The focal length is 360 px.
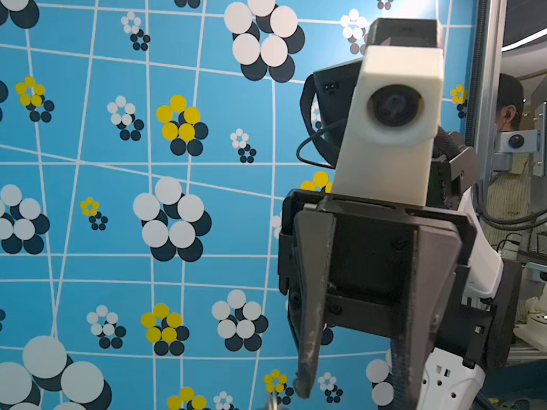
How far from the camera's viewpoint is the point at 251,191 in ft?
2.174

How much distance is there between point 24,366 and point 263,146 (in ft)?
1.900

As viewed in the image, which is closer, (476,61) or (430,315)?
(430,315)

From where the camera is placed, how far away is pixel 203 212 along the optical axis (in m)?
0.659

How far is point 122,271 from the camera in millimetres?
654

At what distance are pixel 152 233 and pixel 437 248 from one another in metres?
0.586

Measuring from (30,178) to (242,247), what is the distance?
391mm

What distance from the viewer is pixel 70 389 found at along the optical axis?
646 millimetres

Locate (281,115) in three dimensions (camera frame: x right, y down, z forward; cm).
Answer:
(1.5, -14.8, 64.9)

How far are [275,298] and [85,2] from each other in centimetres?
57.6

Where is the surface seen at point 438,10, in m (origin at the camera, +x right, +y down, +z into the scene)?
(0.287, -0.315, 0.645)

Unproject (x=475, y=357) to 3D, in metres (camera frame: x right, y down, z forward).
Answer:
(0.233, 0.166, 0.409)

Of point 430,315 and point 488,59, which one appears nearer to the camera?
point 430,315

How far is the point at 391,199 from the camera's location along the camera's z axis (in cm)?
17.0

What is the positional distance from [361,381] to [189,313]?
33.9 cm

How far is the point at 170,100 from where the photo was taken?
63.5cm

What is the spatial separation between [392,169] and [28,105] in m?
0.665

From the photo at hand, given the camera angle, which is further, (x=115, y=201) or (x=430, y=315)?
(x=115, y=201)

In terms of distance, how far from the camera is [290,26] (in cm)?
63.3

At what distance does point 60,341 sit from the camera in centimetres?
64.2

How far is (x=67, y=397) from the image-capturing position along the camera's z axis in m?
0.646
